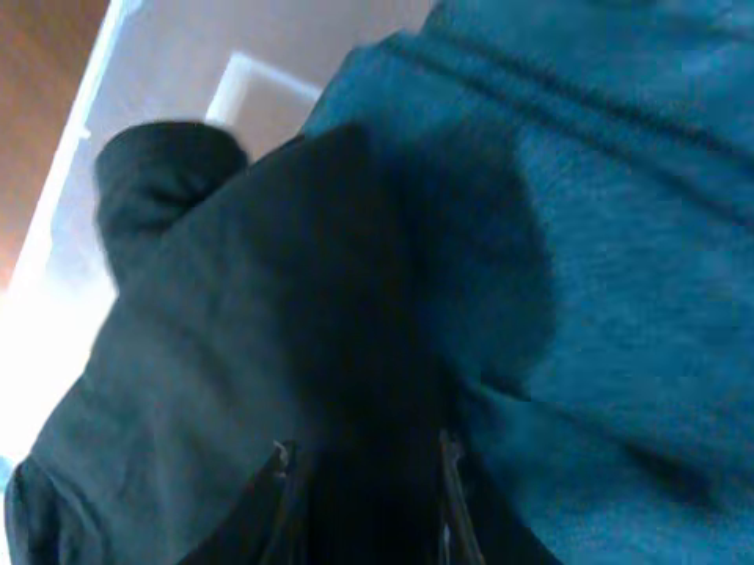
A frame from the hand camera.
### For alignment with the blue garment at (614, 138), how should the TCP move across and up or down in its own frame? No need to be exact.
right: 59 mm, up: 53 mm

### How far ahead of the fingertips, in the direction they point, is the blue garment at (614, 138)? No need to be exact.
approx. 45 mm

